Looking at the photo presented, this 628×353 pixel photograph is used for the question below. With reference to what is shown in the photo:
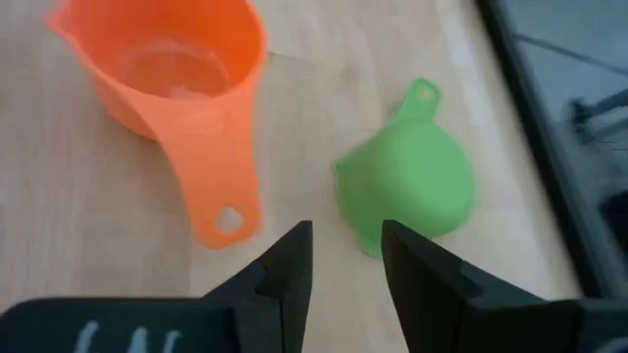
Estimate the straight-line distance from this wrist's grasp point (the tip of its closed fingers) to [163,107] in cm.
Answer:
7.9

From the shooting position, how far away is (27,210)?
13.6cm

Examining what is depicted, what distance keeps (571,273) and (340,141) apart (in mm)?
217

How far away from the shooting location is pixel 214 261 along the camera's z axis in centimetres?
15.8

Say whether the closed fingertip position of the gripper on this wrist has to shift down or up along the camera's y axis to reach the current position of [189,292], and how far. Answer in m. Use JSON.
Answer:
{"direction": "down", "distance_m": 0.035}

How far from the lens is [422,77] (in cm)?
26.7

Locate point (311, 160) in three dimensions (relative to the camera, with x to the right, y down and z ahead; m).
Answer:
(-0.002, -0.011, 0.200)

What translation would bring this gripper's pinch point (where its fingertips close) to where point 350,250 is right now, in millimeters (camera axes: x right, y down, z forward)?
(11, 24, 79)

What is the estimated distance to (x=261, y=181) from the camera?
18.2 centimetres

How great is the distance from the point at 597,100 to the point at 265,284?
2905 mm

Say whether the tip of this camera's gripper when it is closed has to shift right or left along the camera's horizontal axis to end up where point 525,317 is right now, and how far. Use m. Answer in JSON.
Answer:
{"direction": "right", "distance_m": 0.018}

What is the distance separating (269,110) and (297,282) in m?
0.147

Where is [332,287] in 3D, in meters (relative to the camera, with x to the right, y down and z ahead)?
(0.010, 0.060, 0.176)

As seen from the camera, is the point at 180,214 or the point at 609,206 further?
the point at 609,206

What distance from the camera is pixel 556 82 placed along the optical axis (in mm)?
2045

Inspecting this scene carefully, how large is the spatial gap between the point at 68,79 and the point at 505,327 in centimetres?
20.5

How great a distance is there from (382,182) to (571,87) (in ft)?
8.561

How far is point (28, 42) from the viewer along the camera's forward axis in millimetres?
161

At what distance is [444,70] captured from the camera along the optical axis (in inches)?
11.28

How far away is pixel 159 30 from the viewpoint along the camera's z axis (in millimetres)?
162

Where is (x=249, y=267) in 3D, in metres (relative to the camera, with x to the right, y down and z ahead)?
(-0.015, 0.020, 0.072)

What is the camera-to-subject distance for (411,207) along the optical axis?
169mm

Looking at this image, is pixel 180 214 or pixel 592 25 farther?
pixel 592 25

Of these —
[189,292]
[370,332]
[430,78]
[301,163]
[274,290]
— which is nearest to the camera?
[274,290]

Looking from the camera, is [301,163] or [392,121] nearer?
[301,163]

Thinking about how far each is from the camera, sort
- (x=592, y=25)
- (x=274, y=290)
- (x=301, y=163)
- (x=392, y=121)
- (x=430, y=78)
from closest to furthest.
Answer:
(x=274, y=290)
(x=301, y=163)
(x=392, y=121)
(x=430, y=78)
(x=592, y=25)
